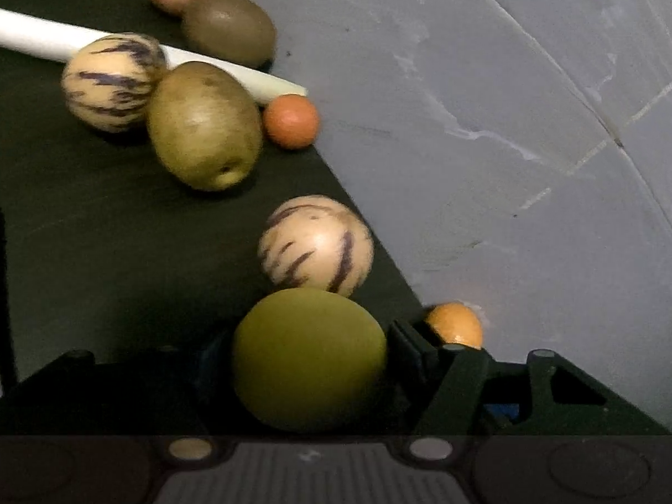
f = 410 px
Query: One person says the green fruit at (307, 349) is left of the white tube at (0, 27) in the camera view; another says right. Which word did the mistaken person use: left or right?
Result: left
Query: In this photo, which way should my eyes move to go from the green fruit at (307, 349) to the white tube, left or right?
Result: left
